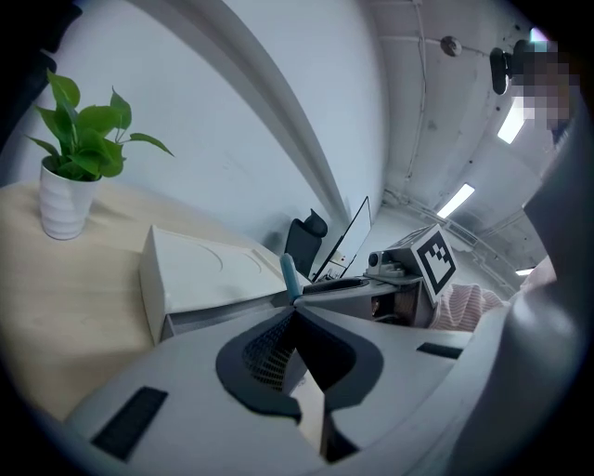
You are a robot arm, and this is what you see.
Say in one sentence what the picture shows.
A wide-angle view over a gripper shows a leafy potted plant and a white box-like object on a table, with a black-and-white marker, a screen and ceiling lights beyond.
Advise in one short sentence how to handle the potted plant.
Grip it gently by the pot and keep it upright, without squeezing the leaves.
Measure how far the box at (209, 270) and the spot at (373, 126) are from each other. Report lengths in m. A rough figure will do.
2.0m
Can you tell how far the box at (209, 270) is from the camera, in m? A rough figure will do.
0.2m
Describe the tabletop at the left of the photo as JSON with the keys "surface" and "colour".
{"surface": "tabletop", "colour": "light wood"}
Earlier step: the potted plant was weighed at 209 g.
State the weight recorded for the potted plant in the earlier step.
209 g
